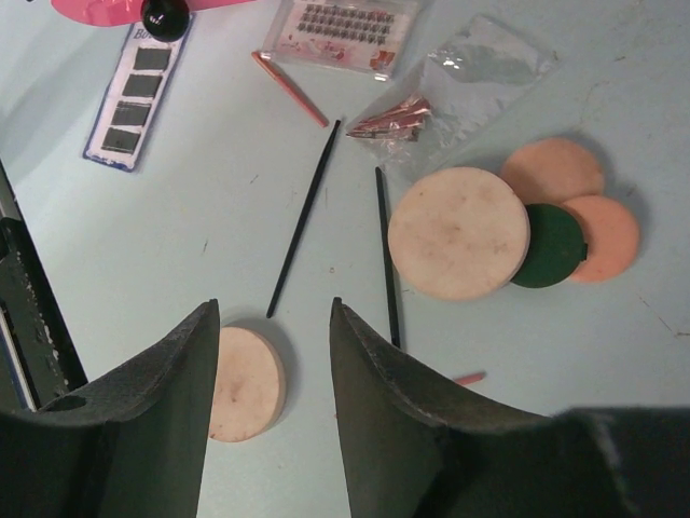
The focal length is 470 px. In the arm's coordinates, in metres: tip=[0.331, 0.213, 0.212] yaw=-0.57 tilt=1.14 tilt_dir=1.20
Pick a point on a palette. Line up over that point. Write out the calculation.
Palette: at (116, 142)
Where the gripper would land: (385, 335)
Error right in the picture ≈ -0.254 m
Error up in the picture ≈ 0.194 m
Picture right, in the arm's axes = (cos(yaw), sin(yaw)) = (cos(-0.57), sin(-0.57)) = (0.842, -0.540)
Picture up, in the arm's axes = (-sin(yaw), cos(yaw)) = (0.540, 0.842)
Move = error right * picture right + error up * picture up = -0.254 * (0.842, -0.540) + 0.194 * (0.540, 0.842) = (-0.109, 0.301) m
Target = tip + move = (0.331, 0.213) + (-0.109, 0.301) = (0.222, 0.514) m
Length of the move = sqrt((-0.109)^2 + 0.301^2) = 0.320 m
Lined up before the move (within 0.02 m)? 0.320 >= 0.02, so no
